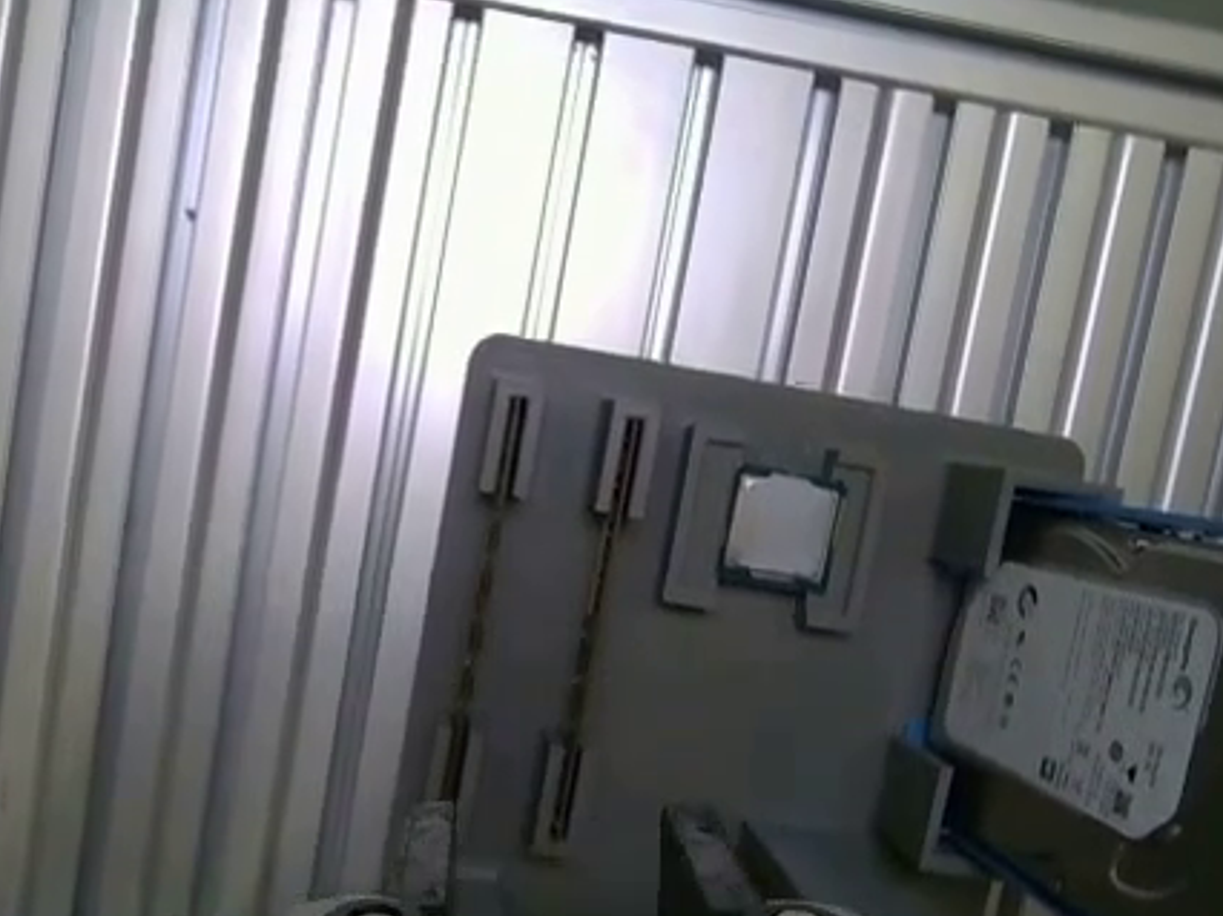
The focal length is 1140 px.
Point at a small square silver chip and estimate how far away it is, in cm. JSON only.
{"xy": [788, 526], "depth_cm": 35.7}
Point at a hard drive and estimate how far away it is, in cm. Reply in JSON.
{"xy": [1106, 699], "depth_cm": 28.8}
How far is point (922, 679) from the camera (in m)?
0.38
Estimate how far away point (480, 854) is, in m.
0.38
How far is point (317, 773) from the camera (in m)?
0.38
